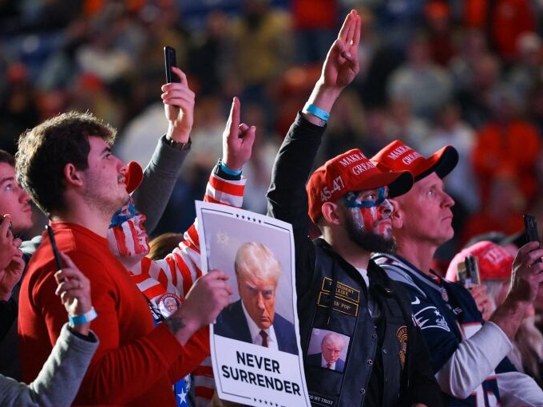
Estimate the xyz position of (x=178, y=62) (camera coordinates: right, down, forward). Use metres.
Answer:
(-0.97, -1.46, 24.37)

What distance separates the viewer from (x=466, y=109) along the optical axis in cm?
2243

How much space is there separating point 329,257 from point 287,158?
0.64 meters

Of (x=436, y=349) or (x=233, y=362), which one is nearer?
(x=233, y=362)

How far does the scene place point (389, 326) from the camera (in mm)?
8563

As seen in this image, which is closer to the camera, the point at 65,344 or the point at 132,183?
the point at 65,344

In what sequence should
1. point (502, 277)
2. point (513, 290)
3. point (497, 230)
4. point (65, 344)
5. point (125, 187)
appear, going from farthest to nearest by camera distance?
point (497, 230) → point (502, 277) → point (513, 290) → point (125, 187) → point (65, 344)

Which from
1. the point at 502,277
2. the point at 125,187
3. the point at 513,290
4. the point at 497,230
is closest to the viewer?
the point at 125,187

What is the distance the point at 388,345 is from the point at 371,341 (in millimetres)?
116

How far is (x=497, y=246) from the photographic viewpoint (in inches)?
460

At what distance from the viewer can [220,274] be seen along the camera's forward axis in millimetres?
7035

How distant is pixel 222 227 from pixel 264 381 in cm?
51

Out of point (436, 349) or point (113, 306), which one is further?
point (436, 349)

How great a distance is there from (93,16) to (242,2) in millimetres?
2054

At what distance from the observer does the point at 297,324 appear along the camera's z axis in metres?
7.60

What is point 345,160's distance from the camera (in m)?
8.98

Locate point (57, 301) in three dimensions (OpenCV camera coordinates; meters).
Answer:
(-0.62, 0.28, 6.80)

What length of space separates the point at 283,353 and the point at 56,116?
3.64 ft

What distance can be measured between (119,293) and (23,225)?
1.84 m

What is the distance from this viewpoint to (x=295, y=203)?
26.5 feet

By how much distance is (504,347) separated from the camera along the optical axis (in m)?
8.75

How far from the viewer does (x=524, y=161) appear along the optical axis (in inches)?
829

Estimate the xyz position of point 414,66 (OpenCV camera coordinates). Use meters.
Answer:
(1.39, -1.33, 22.71)
